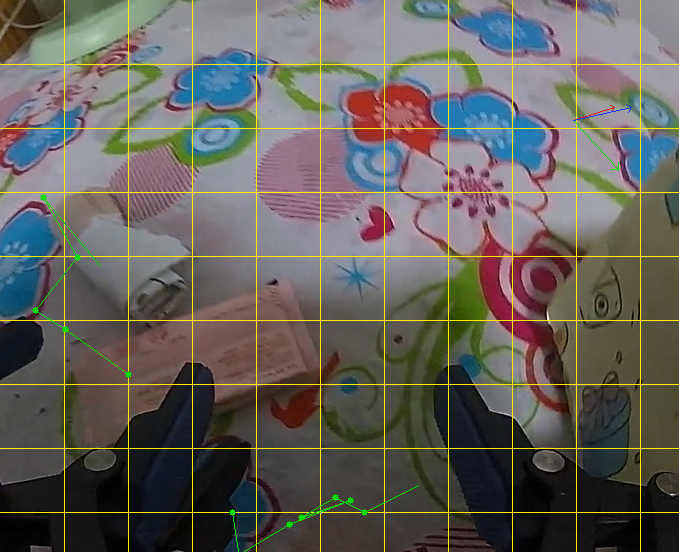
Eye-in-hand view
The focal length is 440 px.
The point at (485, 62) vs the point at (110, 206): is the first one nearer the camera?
No.
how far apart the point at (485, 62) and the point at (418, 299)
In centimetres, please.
Roughly 19.2 cm.
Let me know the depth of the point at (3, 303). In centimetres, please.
Roughly 17.5 cm.
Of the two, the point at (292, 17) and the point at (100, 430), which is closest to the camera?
The point at (100, 430).
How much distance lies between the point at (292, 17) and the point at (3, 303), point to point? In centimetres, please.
Roughly 30.0 cm.
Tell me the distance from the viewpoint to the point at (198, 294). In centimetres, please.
Roughly 17.2 cm.
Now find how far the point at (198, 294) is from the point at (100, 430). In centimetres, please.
Roughly 6.7 cm.
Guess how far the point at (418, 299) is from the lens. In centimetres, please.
Roughly 16.5 cm.
